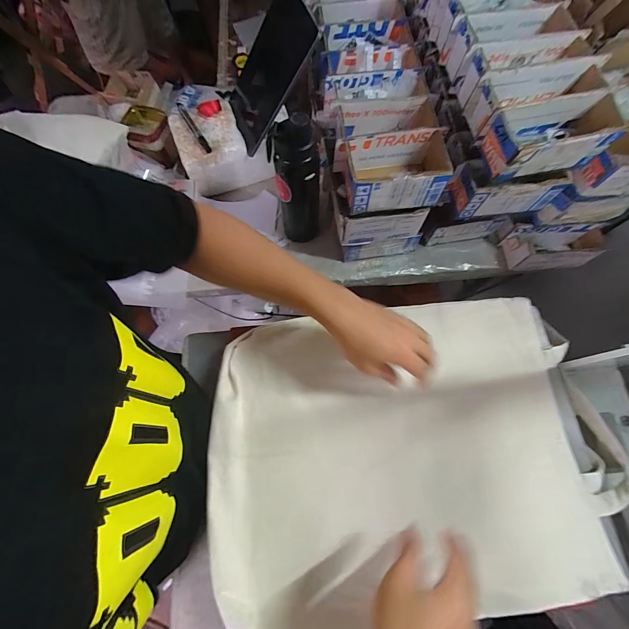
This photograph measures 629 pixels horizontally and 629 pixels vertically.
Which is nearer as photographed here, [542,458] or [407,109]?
[542,458]

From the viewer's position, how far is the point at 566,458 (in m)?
0.42

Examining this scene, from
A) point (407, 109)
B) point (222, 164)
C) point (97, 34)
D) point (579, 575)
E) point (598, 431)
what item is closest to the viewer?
point (579, 575)

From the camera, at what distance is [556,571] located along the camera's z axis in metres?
0.38

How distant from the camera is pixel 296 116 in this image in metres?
0.45

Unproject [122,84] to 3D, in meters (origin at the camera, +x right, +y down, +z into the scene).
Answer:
(-0.511, -0.613, 0.826)

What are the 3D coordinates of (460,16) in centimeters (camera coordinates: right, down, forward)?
(22.4, -45.7, 47.6)

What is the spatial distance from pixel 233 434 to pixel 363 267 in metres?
0.43

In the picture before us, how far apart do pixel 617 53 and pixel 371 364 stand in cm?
64.4

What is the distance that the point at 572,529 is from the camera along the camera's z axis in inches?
15.46

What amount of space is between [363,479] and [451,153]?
20.85 inches

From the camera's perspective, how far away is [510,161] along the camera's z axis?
1.387 feet

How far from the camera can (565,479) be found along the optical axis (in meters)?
0.41

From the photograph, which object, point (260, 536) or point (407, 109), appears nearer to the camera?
point (260, 536)

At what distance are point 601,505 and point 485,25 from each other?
726mm

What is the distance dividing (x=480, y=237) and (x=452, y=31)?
376 mm

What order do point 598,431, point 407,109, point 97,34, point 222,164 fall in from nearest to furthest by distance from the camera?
1. point 598,431
2. point 407,109
3. point 222,164
4. point 97,34

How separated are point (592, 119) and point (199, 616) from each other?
2.861 feet

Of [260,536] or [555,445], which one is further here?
[555,445]

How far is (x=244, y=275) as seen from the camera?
35.5 cm

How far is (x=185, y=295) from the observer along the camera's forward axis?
67.3cm

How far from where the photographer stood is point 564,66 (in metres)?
0.43

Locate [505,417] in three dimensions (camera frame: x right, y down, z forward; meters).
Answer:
(0.272, 0.147, 0.444)
